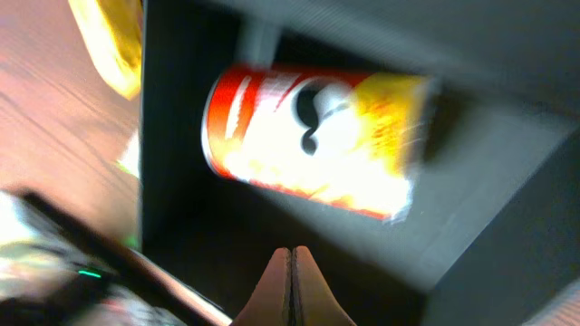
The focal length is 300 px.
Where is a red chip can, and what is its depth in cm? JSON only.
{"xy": [311, 130], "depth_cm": 12.5}
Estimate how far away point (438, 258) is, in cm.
19.0
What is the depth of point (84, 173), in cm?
35.9
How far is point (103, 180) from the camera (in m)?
0.345
